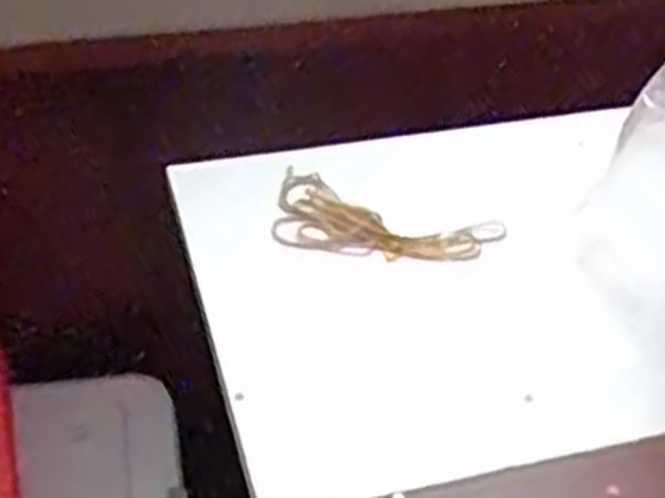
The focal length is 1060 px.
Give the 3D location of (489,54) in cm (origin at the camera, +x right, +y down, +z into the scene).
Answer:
(14.9, -18.5, 99.5)

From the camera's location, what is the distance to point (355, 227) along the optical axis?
0.627 m

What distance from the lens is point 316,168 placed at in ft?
2.269

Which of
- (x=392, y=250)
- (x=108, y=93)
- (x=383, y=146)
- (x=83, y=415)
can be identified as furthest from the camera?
(x=83, y=415)

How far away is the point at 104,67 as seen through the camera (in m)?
0.811

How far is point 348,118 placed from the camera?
0.972m

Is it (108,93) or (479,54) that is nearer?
(108,93)

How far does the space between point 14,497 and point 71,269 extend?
0.701 ft

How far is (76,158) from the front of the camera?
0.904m

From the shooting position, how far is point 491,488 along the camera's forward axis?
479 mm

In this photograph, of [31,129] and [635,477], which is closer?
[635,477]

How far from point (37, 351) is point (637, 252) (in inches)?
26.56

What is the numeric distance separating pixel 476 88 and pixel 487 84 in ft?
0.039

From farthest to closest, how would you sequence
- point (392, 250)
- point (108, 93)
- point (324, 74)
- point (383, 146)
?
point (324, 74), point (108, 93), point (383, 146), point (392, 250)

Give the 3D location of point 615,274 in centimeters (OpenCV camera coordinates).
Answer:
(16.5, 1.5, 61.0)

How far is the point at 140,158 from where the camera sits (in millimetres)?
926

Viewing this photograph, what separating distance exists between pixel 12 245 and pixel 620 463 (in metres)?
0.654

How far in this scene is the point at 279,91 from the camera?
3.069 ft

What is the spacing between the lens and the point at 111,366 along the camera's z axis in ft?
3.698

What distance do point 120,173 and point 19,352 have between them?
0.818ft

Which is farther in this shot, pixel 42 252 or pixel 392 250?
pixel 42 252

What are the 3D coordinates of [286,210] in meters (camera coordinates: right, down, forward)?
(-0.028, -0.024, 0.656)

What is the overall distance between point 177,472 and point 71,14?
433 millimetres
